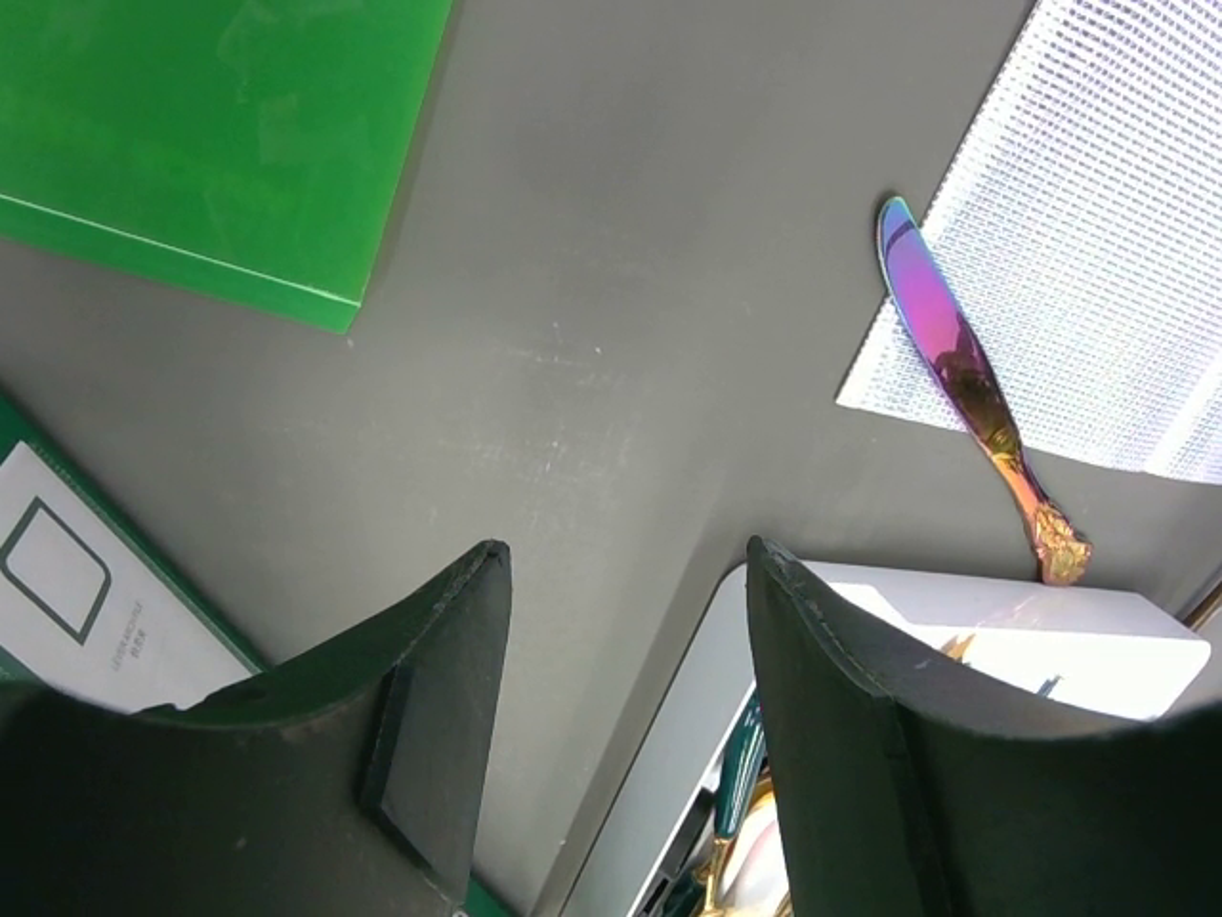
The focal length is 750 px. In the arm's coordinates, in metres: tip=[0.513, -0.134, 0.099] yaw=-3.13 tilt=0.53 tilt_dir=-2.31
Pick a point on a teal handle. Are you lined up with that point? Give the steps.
Teal handle: at (745, 749)
Spot straight below the gripper: (531, 411)
Offset right in the picture ≈ 0.066 m
Offset up in the picture ≈ -0.142 m
Picture right, in the arm's axes = (cos(yaw), sin(yaw)) = (cos(-3.13), sin(-3.13)) = (-1.000, -0.012)
Picture up, in the arm's axes = (-sin(yaw), cos(yaw)) = (0.012, -1.000)
Move = offset right * picture right + offset up * picture up = 0.066 * (-1.000, -0.012) + (-0.142) * (0.012, -1.000) = (-0.068, 0.141) m
Goal = tip + move = (0.513, -0.134) + (-0.068, 0.141) = (0.445, 0.007) m
Length of the move = sqrt((-0.068)^2 + 0.141^2) = 0.157 m
Lined up (within 0.02 m)? 0.157 >= 0.02, so no
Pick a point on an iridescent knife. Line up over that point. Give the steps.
Iridescent knife: at (936, 323)
Spot straight below the gripper: (531, 411)
Offset right in the picture ≈ 0.133 m
Offset up in the picture ≈ 0.011 m
Picture right, in the arm's axes = (cos(yaw), sin(yaw)) = (cos(-3.13), sin(-3.13)) = (-1.000, -0.012)
Picture up, in the arm's axes = (-sin(yaw), cos(yaw)) = (0.012, -1.000)
Move = offset right * picture right + offset up * picture up = 0.133 * (-1.000, -0.012) + 0.011 * (0.012, -1.000) = (-0.133, -0.013) m
Goal = tip + move = (0.513, -0.134) + (-0.133, -0.013) = (0.380, -0.147) m
Length of the move = sqrt((-0.133)^2 + (-0.013)^2) = 0.134 m
Lined up before moving (within 0.02 m)? 0.134 >= 0.02, so no
